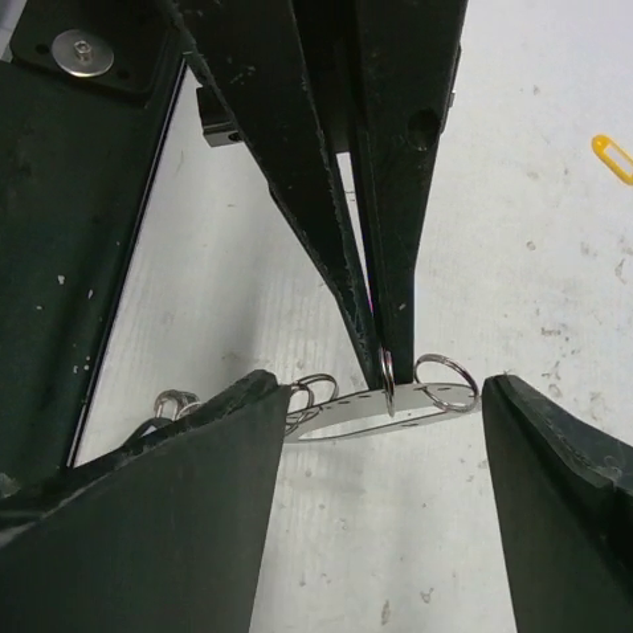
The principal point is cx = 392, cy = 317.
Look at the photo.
Q: Could you work out the 3D offset from the gripper's fingertips to the yellow tag? Three numbers please, in centimeters, along the camera axes: x right, y up, z backward.
A: (18.1, 14.3, -30.6)
